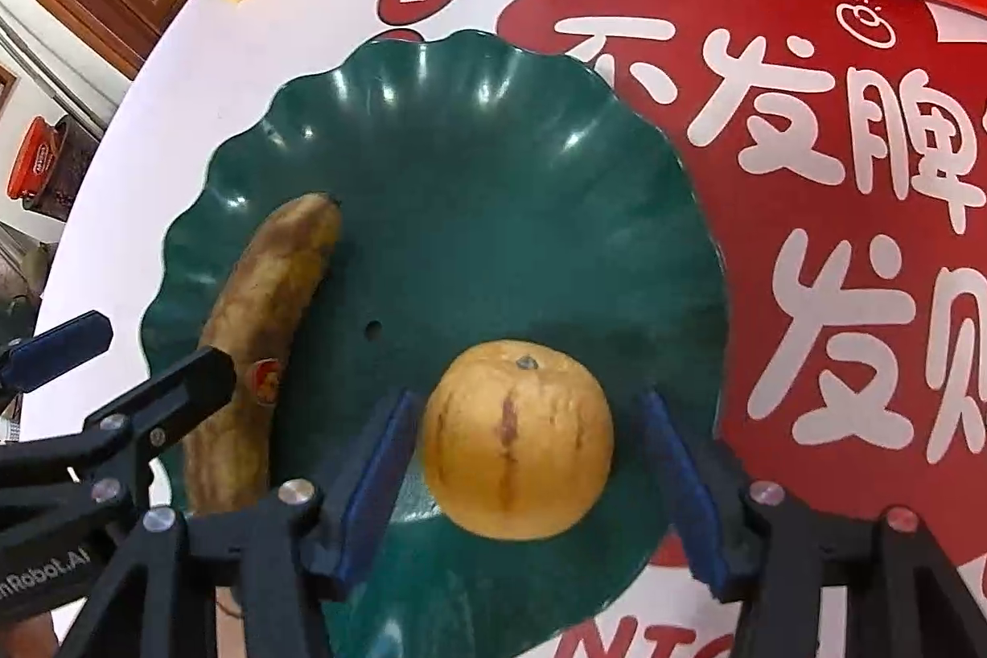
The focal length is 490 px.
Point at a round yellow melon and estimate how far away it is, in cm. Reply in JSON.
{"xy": [516, 430], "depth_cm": 10.2}
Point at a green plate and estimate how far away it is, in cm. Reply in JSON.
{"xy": [507, 202], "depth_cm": 17.7}
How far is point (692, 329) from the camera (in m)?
0.135
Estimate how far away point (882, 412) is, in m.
0.132
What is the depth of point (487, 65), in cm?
17.9
